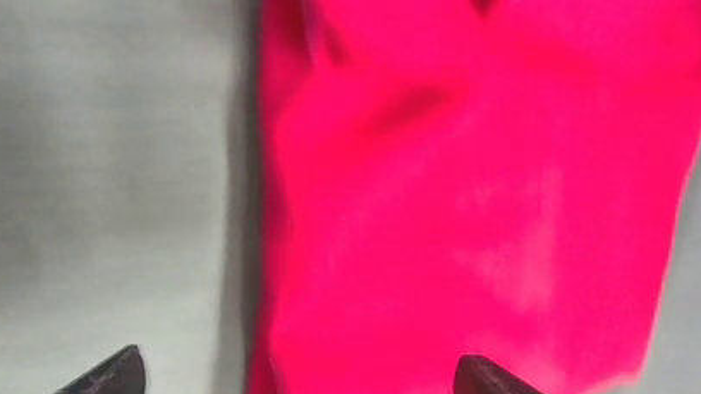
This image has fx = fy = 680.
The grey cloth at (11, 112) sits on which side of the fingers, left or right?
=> left
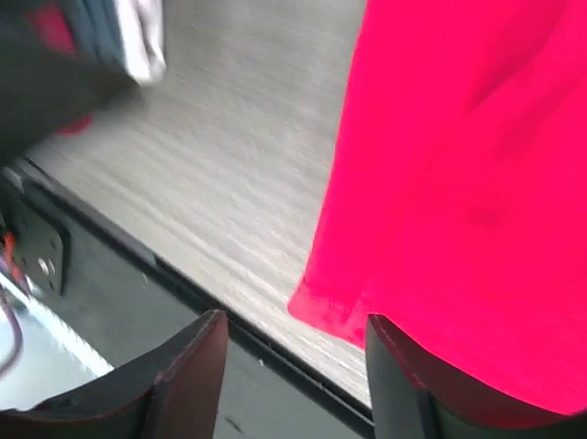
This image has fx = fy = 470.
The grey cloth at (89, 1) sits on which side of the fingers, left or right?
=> left
